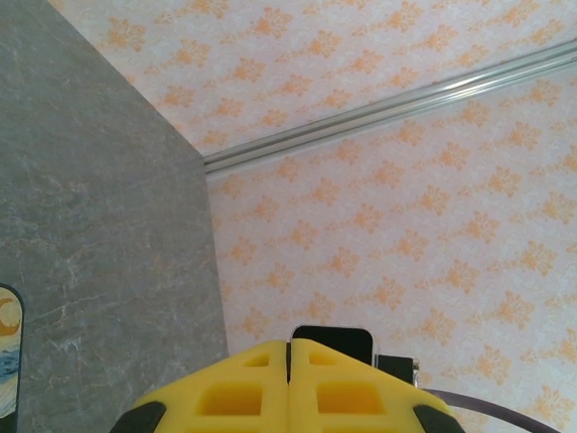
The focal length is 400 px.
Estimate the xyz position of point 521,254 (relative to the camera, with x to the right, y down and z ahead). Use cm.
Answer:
(38.2, 6.2, 65.0)

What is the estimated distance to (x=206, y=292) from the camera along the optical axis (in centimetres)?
63.9

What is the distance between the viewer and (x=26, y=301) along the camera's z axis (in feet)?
1.01

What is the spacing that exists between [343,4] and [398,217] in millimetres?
365

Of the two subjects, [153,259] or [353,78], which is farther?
[353,78]

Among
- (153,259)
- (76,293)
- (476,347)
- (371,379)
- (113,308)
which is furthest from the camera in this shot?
(476,347)

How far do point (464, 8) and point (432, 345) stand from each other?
52.5cm

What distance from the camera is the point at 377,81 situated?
0.71 metres

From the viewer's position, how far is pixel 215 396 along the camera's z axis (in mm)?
71

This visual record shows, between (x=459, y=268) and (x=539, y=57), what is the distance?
41.1cm

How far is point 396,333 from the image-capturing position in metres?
0.66

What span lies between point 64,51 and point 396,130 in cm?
56.8

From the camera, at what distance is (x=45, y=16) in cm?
42.2

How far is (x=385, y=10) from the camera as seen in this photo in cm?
56.7

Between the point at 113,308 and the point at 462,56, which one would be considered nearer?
the point at 113,308

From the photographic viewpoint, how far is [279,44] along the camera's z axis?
58.9 cm

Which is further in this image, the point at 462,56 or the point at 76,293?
the point at 462,56

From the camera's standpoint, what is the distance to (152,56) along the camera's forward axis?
0.56 meters

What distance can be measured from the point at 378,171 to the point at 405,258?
173mm

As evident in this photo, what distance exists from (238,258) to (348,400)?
2.344ft

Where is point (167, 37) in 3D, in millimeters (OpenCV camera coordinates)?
(-165, -244, 535)

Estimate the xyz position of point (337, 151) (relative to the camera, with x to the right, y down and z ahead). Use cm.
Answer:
(9.8, -12.9, 78.9)

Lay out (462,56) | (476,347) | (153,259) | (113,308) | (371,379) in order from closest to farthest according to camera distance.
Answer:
1. (371,379)
2. (113,308)
3. (153,259)
4. (476,347)
5. (462,56)
